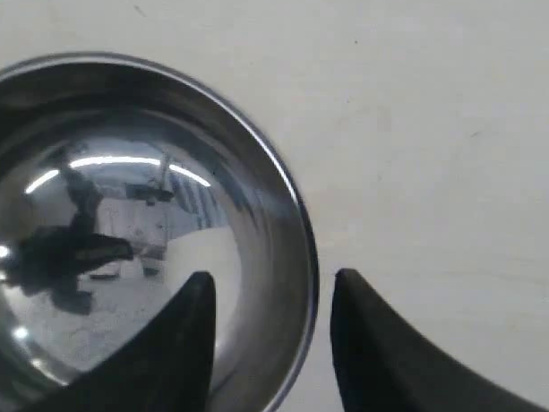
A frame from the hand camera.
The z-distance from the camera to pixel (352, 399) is 10.0 centimetres.
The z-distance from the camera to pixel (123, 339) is 18.1 centimetres.
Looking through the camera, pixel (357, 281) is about 10.9 centimetres away.
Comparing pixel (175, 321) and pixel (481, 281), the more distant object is pixel (481, 281).
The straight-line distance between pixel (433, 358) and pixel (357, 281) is 3.3 centimetres.
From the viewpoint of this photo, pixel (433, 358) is 7.8 centimetres away.
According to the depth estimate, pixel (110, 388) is 6.7 centimetres from the camera.
